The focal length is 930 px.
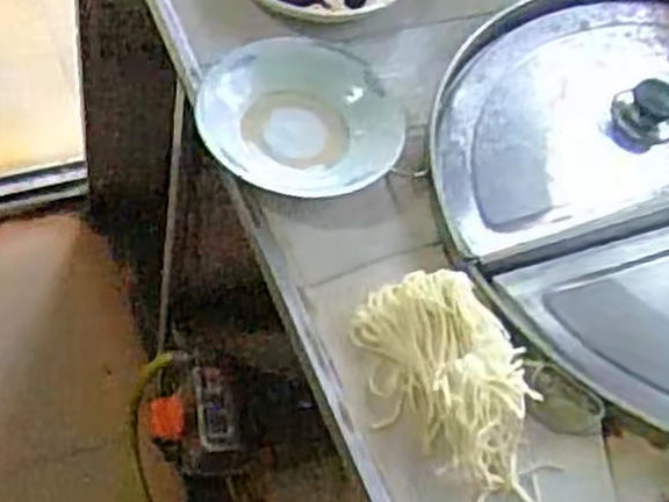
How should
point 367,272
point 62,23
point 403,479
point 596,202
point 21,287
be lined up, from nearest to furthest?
point 403,479
point 367,272
point 596,202
point 21,287
point 62,23

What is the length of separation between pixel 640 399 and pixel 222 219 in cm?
42.8

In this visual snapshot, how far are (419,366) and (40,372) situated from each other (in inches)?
33.07

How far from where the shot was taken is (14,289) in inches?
54.09

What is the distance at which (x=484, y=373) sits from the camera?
0.607 m

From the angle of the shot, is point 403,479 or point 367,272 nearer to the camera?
point 403,479

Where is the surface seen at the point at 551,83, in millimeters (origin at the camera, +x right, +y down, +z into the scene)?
(175, -137, 821)

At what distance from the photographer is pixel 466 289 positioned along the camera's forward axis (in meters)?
0.649

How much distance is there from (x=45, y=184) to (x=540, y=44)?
2.921ft

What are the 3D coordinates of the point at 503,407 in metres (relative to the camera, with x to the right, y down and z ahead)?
(0.102, 0.097, 0.594)

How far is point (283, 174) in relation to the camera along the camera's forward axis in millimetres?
689

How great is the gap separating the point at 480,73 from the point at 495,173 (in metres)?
0.091

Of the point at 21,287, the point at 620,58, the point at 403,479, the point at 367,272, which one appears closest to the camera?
the point at 403,479

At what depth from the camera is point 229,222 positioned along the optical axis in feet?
3.023

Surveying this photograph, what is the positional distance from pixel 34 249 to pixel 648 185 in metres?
0.950

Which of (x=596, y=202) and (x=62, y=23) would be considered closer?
(x=596, y=202)

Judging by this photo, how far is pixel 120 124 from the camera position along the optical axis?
139.9 cm

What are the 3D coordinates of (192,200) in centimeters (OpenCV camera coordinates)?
(-13.7, -4.9, 89.6)

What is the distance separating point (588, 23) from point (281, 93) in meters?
0.288

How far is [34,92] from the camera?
5.194ft

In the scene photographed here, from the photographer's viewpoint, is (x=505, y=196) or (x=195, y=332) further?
(x=195, y=332)

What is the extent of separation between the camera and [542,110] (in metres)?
0.797

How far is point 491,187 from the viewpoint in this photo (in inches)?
29.70
